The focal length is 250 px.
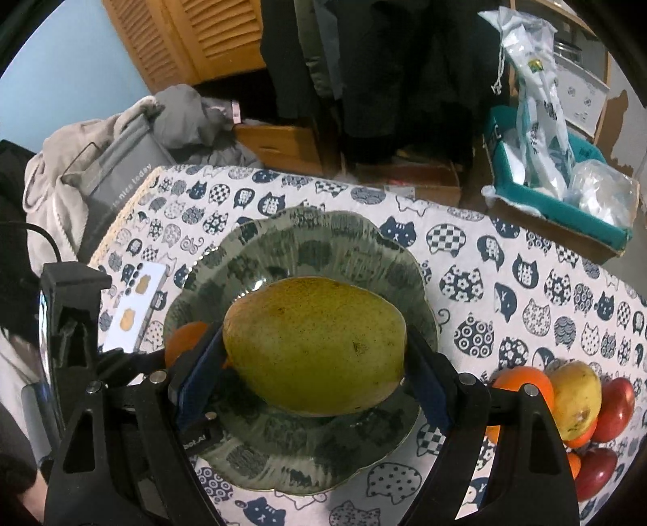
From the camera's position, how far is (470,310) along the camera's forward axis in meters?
0.176

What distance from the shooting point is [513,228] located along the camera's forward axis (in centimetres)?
20.1

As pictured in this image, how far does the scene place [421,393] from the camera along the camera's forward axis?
80 mm

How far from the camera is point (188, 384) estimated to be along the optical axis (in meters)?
0.069

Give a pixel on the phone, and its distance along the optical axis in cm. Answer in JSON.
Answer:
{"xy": [135, 308], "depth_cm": 28.3}

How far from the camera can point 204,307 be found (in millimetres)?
267

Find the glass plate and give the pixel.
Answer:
(356, 242)

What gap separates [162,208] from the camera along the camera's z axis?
0.365 meters

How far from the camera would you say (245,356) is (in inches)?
3.62

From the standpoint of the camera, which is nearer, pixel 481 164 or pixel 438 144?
pixel 481 164

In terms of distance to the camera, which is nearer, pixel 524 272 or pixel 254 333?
pixel 254 333

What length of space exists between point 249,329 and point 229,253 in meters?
0.215

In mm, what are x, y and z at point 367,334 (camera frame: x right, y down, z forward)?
(20, 27, 88)

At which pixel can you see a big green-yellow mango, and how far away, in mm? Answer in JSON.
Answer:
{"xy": [315, 346], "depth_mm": 85}

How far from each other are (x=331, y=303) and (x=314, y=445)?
154 millimetres

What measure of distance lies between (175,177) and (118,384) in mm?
379

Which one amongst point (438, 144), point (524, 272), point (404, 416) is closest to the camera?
point (404, 416)

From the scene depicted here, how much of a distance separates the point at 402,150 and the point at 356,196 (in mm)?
517

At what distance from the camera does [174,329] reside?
224mm

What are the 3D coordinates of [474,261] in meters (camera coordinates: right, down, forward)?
(0.149, 0.000, 0.195)
